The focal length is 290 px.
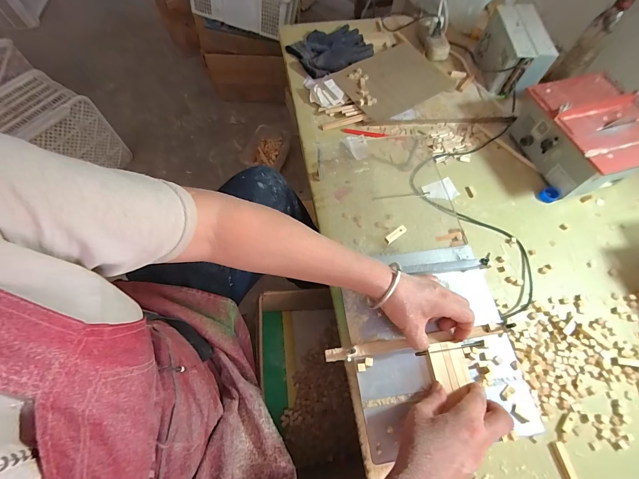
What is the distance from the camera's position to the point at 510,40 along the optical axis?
2.271 ft

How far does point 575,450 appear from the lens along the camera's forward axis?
43.4 cm

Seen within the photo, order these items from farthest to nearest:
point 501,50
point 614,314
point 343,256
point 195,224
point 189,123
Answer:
point 189,123 > point 501,50 > point 614,314 > point 343,256 > point 195,224

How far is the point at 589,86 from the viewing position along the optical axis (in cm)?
60.0

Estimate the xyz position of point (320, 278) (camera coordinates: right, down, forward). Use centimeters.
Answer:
(0.2, 4.8, 35.6)

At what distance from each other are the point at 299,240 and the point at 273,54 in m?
1.26

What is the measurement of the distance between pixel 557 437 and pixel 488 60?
828 millimetres

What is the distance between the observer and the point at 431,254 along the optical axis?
467 mm

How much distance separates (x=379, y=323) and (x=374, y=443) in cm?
14.5

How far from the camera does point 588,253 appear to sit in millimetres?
576

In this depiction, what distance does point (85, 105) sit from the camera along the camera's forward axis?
119.1cm

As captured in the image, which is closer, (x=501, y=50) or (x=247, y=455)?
(x=247, y=455)

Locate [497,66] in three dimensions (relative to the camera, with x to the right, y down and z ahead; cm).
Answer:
(43.5, -42.4, 70.5)

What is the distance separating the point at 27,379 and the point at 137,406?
0.318ft

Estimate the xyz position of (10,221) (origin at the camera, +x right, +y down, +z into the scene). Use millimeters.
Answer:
(-192, -11, 179)

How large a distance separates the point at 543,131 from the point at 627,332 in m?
0.42

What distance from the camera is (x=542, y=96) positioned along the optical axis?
1.958 ft

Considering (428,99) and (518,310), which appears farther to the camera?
(428,99)

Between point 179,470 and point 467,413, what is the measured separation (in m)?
0.33

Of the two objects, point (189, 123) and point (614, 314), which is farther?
point (189, 123)

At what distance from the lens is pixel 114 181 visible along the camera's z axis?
0.24m

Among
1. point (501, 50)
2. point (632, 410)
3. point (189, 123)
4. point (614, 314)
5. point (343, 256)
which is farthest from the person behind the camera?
point (189, 123)

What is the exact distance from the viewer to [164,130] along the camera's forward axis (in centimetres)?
163.1
